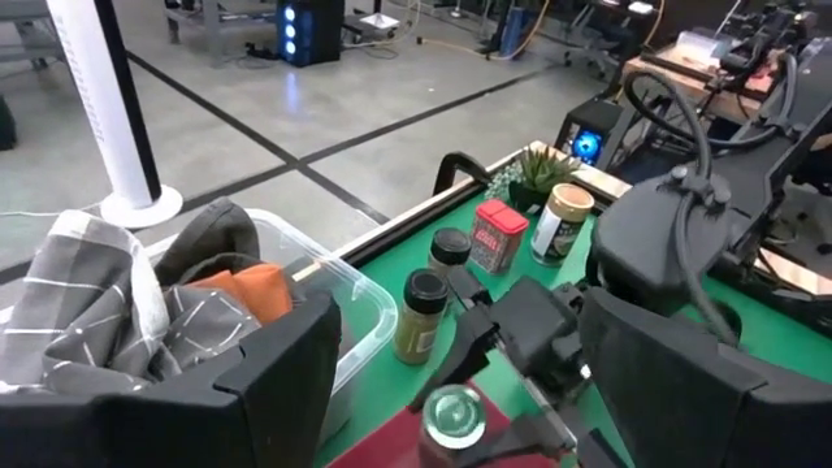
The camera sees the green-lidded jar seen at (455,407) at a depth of 12 inches.
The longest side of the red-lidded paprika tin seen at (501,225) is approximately 4 inches.
